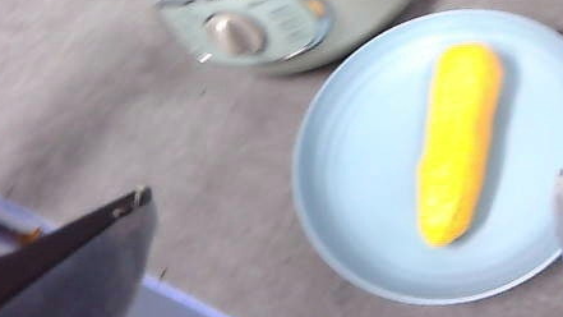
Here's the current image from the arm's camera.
how far till the fingertips are even with the light-blue plate seen at [359, 143]
Measure in centimeters. Round it. Spell it out. Answer: Twenty-four centimetres
how far left-right is the corn seen at [467, 79] relative to the hand
Measure in centimeters. Round it. Spell it out. Answer: Right seven centimetres
Follow the gripper's pointing line: does it get within 4 centimetres of the light-blue plate seen at [359, 143]? (Y/N) Answer: N
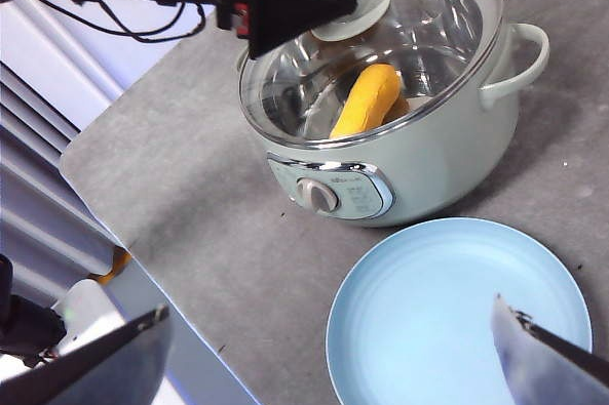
how far till the fingertips are even with the lid seen at [434, 31]
Measure in centimeters. Round it. Spell it out. Answer: Thirty-nine centimetres
how far left-right is the lid seen at [434, 31] relative to the hand
Measure in centimeters. Round it. Spell it out. Answer: Right ten centimetres
